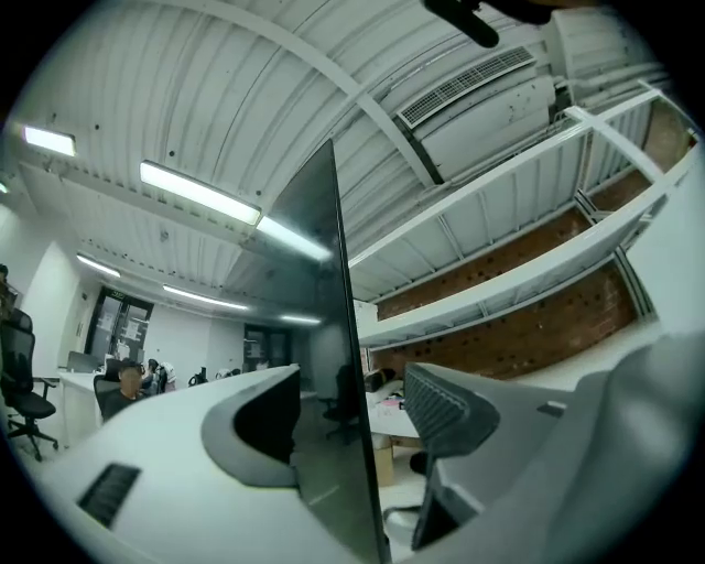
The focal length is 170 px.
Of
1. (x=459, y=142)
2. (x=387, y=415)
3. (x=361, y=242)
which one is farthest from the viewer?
(x=361, y=242)

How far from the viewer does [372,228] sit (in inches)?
83.79

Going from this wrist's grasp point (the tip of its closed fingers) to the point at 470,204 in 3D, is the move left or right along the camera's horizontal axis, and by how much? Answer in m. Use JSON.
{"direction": "right", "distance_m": 0.573}

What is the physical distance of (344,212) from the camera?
1.881 meters

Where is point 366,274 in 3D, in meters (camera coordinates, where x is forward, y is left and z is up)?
(1.147, -0.105, 0.052)

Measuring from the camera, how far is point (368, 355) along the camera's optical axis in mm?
1410

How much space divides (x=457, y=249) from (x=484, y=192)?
417 millimetres

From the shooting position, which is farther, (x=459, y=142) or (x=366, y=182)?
(x=366, y=182)

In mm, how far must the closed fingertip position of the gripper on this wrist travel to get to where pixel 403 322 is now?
581

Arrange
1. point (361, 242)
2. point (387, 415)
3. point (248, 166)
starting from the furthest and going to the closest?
point (361, 242) > point (248, 166) > point (387, 415)

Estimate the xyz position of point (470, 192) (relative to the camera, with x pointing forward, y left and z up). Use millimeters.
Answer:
(572, -519, 391)

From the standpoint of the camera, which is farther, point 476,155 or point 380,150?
point 380,150

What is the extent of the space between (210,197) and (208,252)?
60.98 inches

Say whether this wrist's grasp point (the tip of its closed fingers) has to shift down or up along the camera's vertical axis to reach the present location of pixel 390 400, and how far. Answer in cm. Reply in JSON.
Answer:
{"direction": "down", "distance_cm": 63.8}

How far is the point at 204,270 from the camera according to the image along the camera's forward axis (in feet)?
8.179

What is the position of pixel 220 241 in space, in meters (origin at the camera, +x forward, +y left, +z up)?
(1.740, 1.643, 0.512)

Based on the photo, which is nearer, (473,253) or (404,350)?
(473,253)

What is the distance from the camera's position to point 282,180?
143.0 cm

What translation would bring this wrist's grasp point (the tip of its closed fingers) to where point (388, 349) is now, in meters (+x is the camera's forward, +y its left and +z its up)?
(1.228, -0.309, -0.526)

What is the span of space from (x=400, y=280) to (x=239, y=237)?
204.5 cm

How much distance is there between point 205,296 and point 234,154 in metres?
3.058

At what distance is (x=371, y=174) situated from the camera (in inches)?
58.70

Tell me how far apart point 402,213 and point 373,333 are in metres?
1.252

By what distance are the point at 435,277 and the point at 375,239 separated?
84.7cm

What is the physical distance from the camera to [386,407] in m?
0.724

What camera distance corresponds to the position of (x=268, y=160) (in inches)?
48.39

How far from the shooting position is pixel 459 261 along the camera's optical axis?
106.3 centimetres
